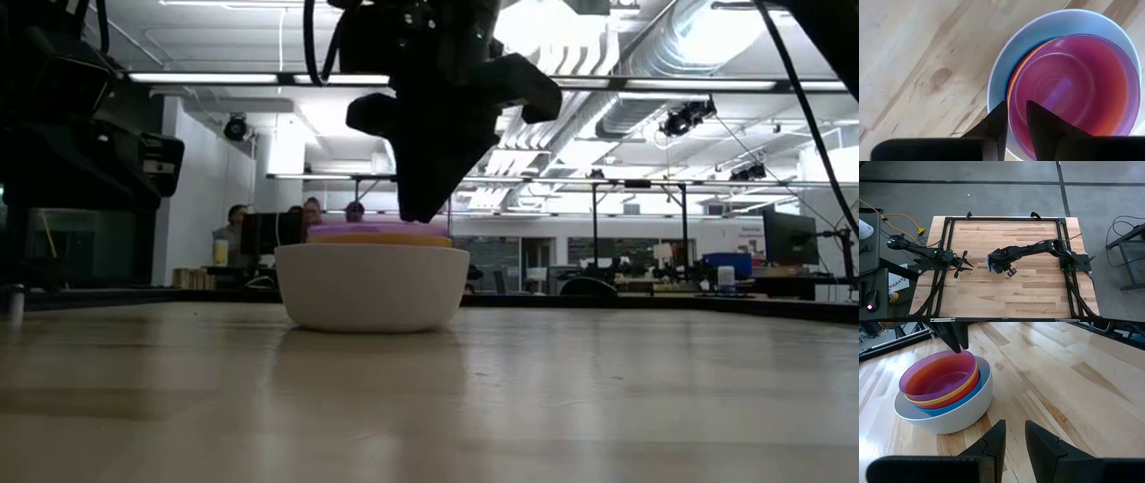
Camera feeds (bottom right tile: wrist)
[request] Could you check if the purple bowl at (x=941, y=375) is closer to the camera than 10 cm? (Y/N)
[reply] N
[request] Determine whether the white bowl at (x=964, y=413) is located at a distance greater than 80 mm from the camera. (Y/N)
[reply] Y
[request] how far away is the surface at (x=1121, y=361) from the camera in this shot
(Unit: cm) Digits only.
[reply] 26.6
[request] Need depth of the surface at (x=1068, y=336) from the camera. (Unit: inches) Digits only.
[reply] 14.7
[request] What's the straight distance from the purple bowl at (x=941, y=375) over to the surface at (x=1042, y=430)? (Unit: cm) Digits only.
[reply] 24.5
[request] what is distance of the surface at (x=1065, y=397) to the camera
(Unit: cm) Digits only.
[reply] 23.6
